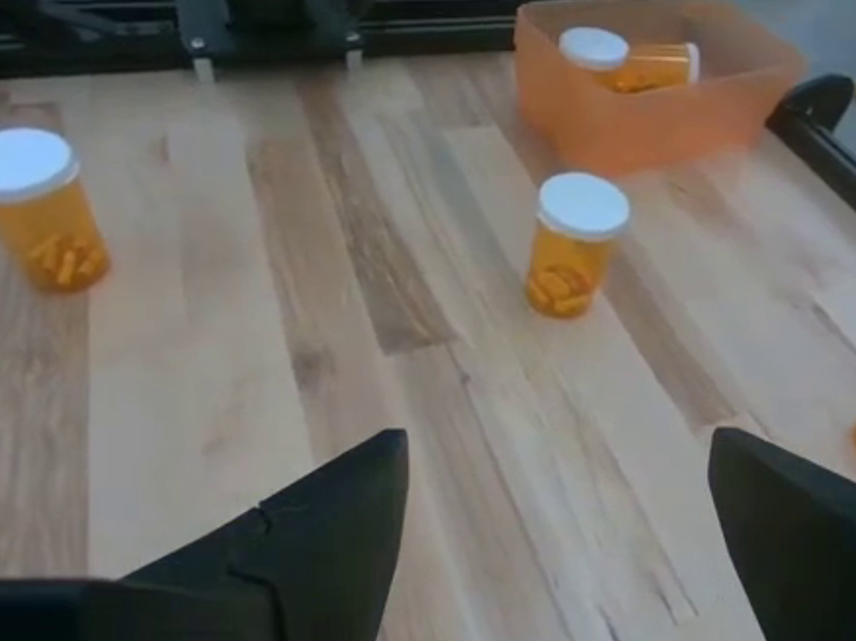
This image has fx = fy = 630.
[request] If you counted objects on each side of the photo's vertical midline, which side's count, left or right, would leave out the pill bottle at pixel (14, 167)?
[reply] right
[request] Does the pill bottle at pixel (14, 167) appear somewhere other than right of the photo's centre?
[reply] yes
